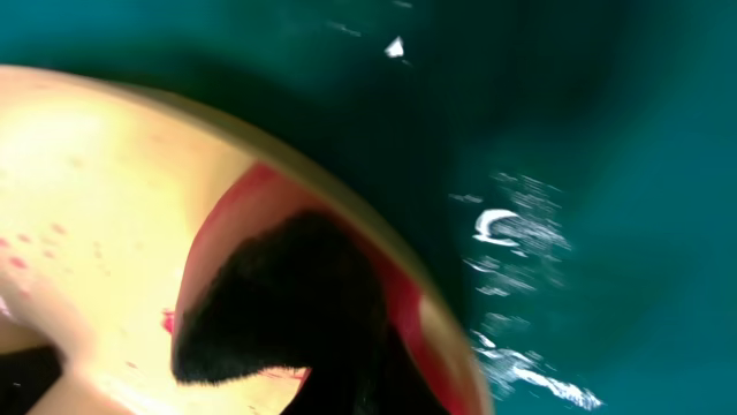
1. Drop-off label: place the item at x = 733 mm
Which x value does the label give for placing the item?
The label gives an x value of 733 mm.
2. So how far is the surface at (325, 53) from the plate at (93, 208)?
Straight line: 8.5 cm.
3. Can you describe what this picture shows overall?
A blurry close-up shows part of a pale, round, plate-like item with red marks on it, lying against a dark teal background. A black shape covers part of its lower area, and white streaks and glints show up on the teal to the right.
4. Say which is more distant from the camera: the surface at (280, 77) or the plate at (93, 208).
That would be the plate at (93, 208).
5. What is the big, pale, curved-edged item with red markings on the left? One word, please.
Plate
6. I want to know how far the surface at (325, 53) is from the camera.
Looks like 7.6 cm.
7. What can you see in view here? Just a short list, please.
Pale plate, red marks, black shape, teal surface, white glints
